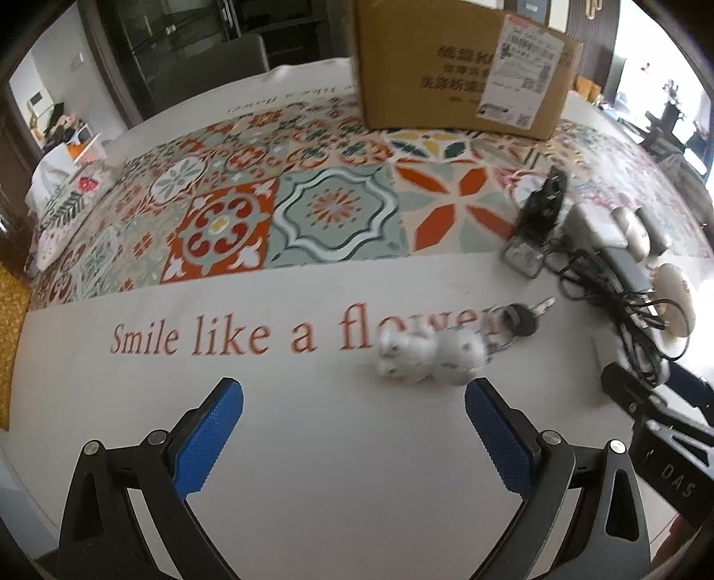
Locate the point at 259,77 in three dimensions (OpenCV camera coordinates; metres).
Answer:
(-0.207, -0.496, 0.424)

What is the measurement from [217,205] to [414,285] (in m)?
0.180

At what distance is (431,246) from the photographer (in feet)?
0.550

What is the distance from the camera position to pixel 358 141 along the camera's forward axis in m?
0.233

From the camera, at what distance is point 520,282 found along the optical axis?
5.94 inches

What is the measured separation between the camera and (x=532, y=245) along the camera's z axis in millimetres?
138

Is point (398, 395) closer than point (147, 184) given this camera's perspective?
Yes

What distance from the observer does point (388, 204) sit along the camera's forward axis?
18.7 centimetres

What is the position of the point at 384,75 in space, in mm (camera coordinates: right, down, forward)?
(28, -204, 182)

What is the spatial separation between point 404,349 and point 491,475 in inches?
3.22

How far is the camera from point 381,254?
167 mm

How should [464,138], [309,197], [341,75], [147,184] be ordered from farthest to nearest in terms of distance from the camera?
[341,75] → [147,184] → [464,138] → [309,197]

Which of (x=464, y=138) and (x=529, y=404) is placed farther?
(x=464, y=138)

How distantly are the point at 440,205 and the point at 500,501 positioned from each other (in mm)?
193

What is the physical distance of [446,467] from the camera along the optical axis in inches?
4.34

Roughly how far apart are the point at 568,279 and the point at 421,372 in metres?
0.132

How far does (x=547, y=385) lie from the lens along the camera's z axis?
121 mm

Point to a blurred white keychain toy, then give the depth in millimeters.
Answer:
(429, 354), 115 millimeters
